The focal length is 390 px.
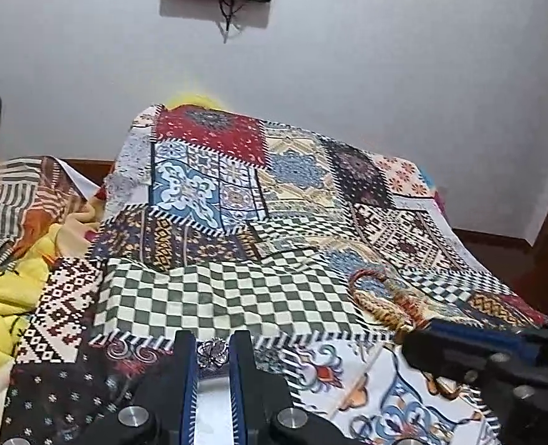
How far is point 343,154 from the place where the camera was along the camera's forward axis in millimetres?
894

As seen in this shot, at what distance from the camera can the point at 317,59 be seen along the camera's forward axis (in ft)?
4.795

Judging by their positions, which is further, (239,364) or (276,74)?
(276,74)

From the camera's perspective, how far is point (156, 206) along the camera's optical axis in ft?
1.870

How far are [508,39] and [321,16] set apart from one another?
1.005 metres

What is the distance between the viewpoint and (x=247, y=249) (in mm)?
549

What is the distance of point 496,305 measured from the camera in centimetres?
43.3

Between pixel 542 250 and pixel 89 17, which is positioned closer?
pixel 89 17

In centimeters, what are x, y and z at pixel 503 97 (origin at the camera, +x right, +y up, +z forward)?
(120.5, 64.9, 165.2)

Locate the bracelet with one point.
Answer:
[380, 296]

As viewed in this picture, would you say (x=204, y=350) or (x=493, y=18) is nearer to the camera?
(x=204, y=350)

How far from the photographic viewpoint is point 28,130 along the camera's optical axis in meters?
1.376

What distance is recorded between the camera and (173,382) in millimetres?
87

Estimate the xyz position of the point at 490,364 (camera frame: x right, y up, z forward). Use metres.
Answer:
(0.081, -0.049, 0.118)

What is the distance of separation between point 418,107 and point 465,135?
33.0 cm

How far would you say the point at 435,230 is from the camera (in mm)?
798

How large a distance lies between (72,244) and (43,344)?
0.268 metres

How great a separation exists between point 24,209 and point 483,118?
196.5cm
